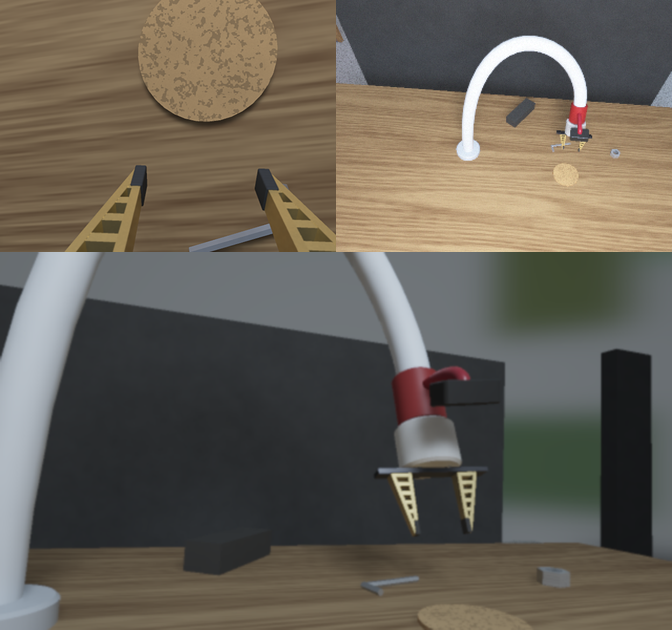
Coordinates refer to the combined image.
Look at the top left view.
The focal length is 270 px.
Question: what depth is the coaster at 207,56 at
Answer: Around 183 millimetres.

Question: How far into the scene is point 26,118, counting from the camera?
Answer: I'd say 206 millimetres.

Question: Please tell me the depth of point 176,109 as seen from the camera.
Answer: Roughly 189 millimetres.

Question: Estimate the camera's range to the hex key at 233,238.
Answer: Maybe 190 millimetres.

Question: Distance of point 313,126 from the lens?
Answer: Maybe 183 millimetres.

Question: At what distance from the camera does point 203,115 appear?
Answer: Around 187 millimetres.

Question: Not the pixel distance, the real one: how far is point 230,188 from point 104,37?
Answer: About 141 millimetres apart.

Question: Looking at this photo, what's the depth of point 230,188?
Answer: It's 194 millimetres away.

